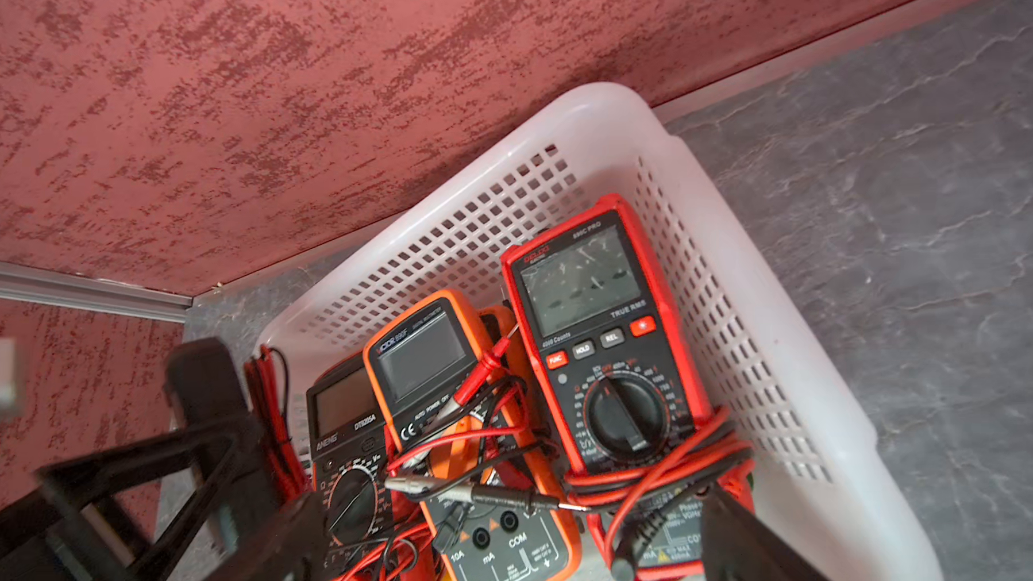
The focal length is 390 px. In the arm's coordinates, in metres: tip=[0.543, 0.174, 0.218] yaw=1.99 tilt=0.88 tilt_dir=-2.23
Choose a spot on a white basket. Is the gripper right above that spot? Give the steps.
White basket: at (592, 147)
Spot straight below the gripper: (614, 471)
Gap right in the picture ≈ -0.006 m
Gap up in the picture ≈ 0.169 m
Picture right, in the arm's axes = (cos(yaw), sin(yaw)) = (cos(1.99), sin(1.99)) = (-0.407, 0.913)
Picture up, in the arm's axes = (-sin(yaw), cos(yaw)) = (-0.913, -0.407)
Move = gap right · picture right + gap up · picture up = -0.006 · (-0.407, 0.913) + 0.169 · (-0.913, -0.407) = (-0.152, -0.074) m
Goal = tip + move = (0.543, 0.174) + (-0.152, -0.074) = (0.391, 0.100) m
Distance to move = √((-0.152)² + (-0.074)²) = 0.169 m
Lined up (within 0.02 m)? 0.169 ≥ 0.02, so no
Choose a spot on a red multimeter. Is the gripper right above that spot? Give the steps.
Red multimeter: at (611, 361)
Spot straight below the gripper: (614, 471)
Gap right in the picture ≈ 0.000 m
Gap up in the picture ≈ 0.047 m
Picture right, in the arm's axes = (cos(yaw), sin(yaw)) = (cos(1.99), sin(1.99)) = (-0.407, 0.913)
Picture up, in the arm's axes = (-sin(yaw), cos(yaw)) = (-0.913, -0.407)
Move = gap right · picture right + gap up · picture up = 0.000 · (-0.407, 0.913) + 0.047 · (-0.913, -0.407) = (-0.043, -0.019) m
Goal = tip + move = (0.543, 0.174) + (-0.043, -0.019) = (0.500, 0.155) m
Distance to move = √((-0.043)² + (-0.019)²) = 0.047 m
Lined up (within 0.02 m)? 0.047 ≥ 0.02, so no
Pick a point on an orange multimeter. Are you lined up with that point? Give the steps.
Orange multimeter: at (511, 554)
Spot straight below the gripper: (614, 471)
Gap right in the picture ≈ -0.065 m
Gap up in the picture ≈ -0.047 m
Picture right, in the arm's axes = (cos(yaw), sin(yaw)) = (cos(1.99), sin(1.99)) = (-0.407, 0.913)
Picture up, in the arm's axes = (-sin(yaw), cos(yaw)) = (-0.913, -0.407)
Move = gap right · picture right + gap up · picture up = -0.065 · (-0.407, 0.913) + (-0.047) · (-0.913, -0.407) = (0.069, -0.040) m
Goal = tip + move = (0.543, 0.174) + (0.069, -0.040) = (0.612, 0.134) m
Distance to move = √(0.069² + (-0.040)²) = 0.080 m
Lined up (within 0.02 m)? 0.080 ≥ 0.02, so no
